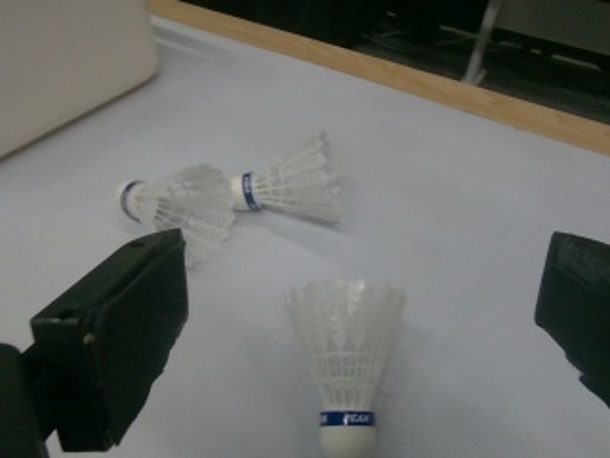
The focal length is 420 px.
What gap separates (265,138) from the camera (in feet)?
1.200

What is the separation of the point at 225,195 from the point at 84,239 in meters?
0.100

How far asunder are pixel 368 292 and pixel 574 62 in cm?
213.1

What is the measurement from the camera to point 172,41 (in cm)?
48.7

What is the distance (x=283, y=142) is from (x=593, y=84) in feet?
6.127

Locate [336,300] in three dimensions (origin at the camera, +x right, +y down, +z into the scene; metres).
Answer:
(0.015, 0.034, 0.196)

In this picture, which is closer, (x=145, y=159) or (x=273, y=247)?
(x=273, y=247)

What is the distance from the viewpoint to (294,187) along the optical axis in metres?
0.271

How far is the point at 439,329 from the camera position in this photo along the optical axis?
24.4 centimetres

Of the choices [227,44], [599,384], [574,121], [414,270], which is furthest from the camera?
[227,44]

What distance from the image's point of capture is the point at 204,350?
233 millimetres

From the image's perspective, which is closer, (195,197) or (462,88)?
(195,197)

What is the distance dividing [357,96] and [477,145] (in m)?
0.128

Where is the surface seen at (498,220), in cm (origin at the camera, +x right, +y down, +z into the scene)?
(14.5, -0.6, 30.4)

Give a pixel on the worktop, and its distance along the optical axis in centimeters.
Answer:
[488, 208], 31.2 centimeters

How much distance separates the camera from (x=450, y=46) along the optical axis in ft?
6.164

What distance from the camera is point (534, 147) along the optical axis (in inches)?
14.37

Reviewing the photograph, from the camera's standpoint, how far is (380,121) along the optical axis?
1.271 ft
